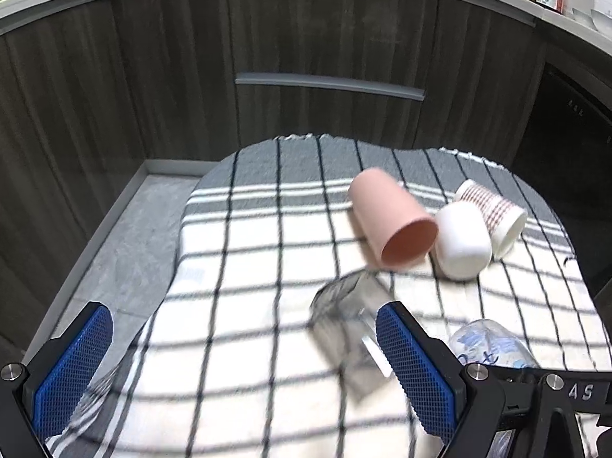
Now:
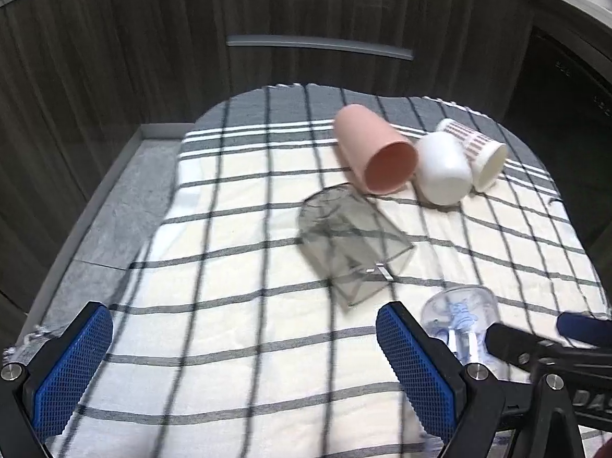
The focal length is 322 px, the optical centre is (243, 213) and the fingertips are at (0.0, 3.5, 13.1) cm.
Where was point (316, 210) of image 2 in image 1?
[329, 295]
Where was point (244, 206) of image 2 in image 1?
[253, 283]
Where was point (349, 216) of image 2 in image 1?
[363, 298]
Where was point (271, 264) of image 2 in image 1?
[280, 352]
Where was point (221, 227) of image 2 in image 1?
[228, 307]
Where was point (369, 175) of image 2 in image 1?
[386, 251]
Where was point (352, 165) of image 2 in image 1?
[368, 235]
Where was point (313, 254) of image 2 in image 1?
[325, 341]
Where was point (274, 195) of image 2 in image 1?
[285, 271]
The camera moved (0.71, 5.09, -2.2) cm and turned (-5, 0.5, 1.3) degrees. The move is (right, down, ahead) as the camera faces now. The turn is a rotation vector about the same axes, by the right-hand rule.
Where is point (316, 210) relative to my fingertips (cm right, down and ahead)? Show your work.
Match in image 1: (329, 295)
Lens distortion: too large to triangulate
Depth: about 26.7 cm
Right of the camera = (x - centre x) * depth / focal length = (316 - 243) * 26.7 / 322 = 6.1 cm
Down from the camera = (y - centre y) * depth / focal length = (210 - 213) * 26.7 / 322 = -0.2 cm
Offset = (right, down, depth) - fingertips = (6.1, -0.2, 26.7) - (0.0, 3.5, 13.1) = (6.1, -3.7, 13.6) cm
Would the fingertips close on that exact spot? no
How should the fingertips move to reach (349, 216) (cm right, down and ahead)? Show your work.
Match in image 1: (363, 298)
Lens distortion: too large to triangulate
Depth: about 26.0 cm
Right of the camera: about 8.9 cm
Down from the camera: about 0.3 cm
Offset = (right, down, depth) - fingertips = (8.9, 0.3, 26.0) - (0.0, 3.5, 13.1) = (8.9, -3.2, 12.9) cm
Would the fingertips close on that exact spot? no
